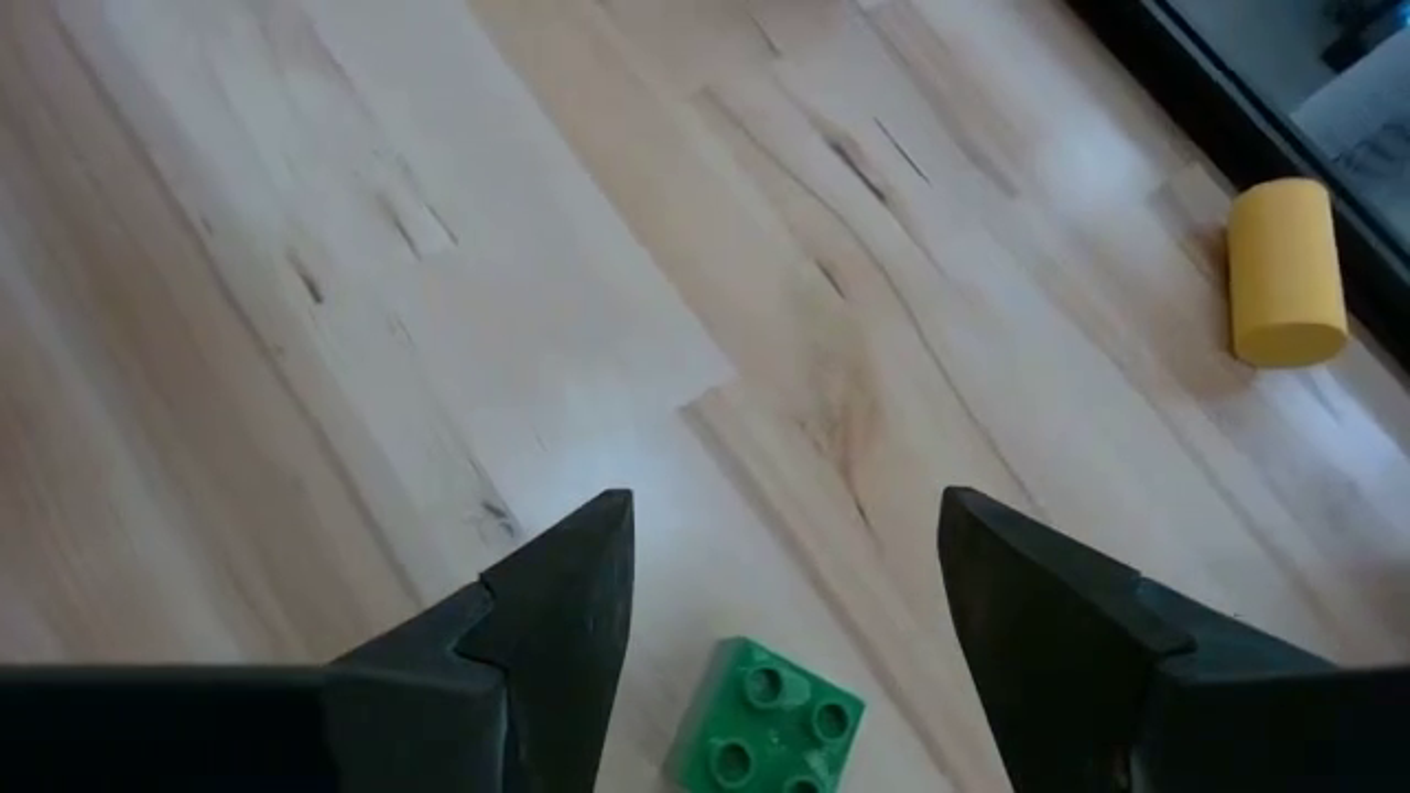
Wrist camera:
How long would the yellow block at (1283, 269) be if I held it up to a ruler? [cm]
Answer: Roughly 6.7 centimetres.
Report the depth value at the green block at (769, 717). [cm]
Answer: Roughly 15.1 centimetres.
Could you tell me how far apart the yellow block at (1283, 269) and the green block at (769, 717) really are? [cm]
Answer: Roughly 22.6 centimetres.
